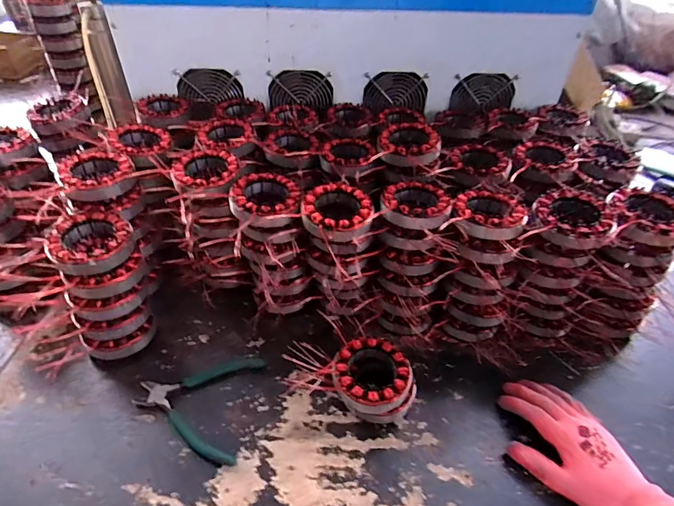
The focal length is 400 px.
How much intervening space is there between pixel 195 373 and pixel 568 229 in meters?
0.484

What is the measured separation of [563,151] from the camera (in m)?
0.606

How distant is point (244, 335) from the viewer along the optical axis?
1.821ft

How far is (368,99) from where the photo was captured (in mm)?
719

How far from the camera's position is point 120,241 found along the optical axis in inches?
17.85

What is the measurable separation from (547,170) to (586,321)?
0.213 metres

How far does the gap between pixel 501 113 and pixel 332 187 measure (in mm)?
392

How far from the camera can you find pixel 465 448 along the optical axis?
0.450m

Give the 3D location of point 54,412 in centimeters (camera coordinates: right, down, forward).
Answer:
(-32.5, 18.4, 45.3)

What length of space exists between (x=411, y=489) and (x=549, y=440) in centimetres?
15.9

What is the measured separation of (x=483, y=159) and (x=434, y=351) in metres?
0.327

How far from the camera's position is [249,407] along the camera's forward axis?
1.553 ft

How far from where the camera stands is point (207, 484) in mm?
405

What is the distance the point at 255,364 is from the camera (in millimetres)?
517

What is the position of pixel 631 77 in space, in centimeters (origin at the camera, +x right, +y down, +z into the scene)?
(94.6, -56.3, 129.4)

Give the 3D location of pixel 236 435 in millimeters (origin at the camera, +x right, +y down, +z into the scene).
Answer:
(-113, 205, 446)

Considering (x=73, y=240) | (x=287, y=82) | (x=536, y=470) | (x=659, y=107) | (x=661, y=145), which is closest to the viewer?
(x=536, y=470)

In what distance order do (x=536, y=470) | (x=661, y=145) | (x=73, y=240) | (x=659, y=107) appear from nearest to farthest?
1. (x=536, y=470)
2. (x=73, y=240)
3. (x=661, y=145)
4. (x=659, y=107)

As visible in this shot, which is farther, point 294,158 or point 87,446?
point 294,158

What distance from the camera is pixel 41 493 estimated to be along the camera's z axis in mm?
389

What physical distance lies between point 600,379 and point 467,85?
512 mm

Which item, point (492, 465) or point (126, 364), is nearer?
point (492, 465)

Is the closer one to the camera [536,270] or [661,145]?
[536,270]
